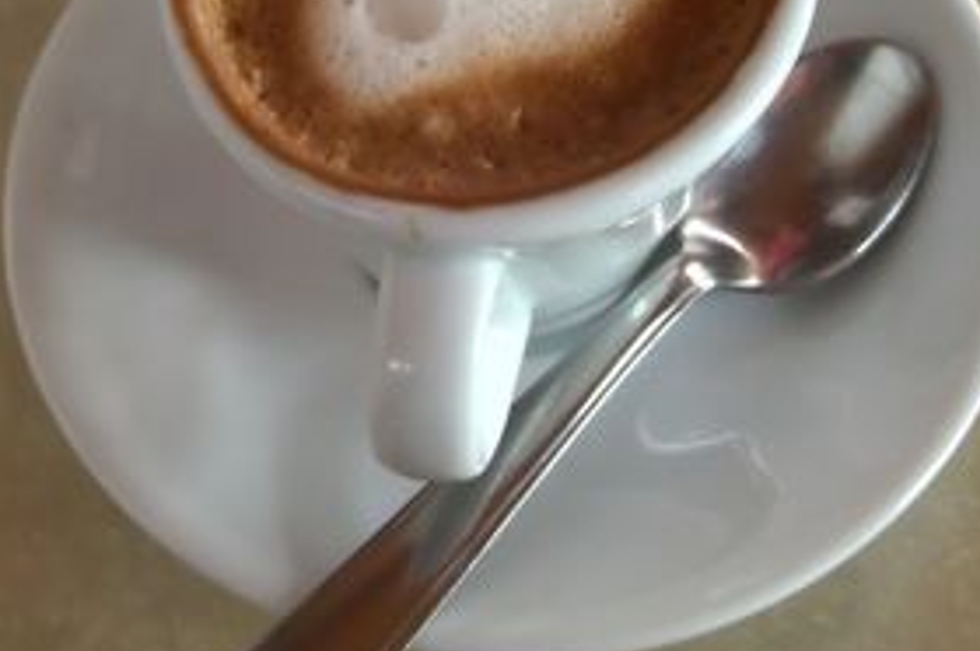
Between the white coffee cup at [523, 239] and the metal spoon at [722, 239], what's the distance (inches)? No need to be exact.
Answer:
Around 2 in.
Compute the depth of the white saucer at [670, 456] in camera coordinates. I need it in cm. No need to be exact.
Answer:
Around 32 cm.
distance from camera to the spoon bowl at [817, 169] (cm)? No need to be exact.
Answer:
Around 34 cm.
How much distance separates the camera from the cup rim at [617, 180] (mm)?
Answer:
Around 299 mm.
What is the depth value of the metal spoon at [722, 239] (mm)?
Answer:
Around 340 mm.
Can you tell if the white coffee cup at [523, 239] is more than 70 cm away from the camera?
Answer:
No.
